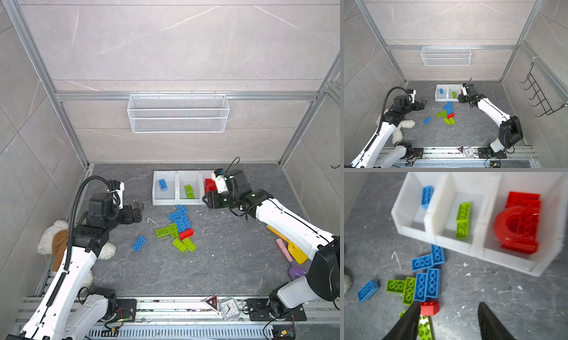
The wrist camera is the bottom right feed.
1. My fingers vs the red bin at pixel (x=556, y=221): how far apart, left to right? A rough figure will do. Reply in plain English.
The left/right gap between the gripper fingers and the red bin at pixel (x=556, y=221) measures 7 inches right.
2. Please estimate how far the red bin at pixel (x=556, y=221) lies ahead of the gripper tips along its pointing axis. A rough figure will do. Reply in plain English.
To be level with the red bin at pixel (x=556, y=221), the gripper must still advance 4 inches.
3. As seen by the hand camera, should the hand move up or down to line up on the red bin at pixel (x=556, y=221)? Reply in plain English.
Going by the hand-eye camera, the hand must shift toward the red bin at pixel (x=556, y=221) up.
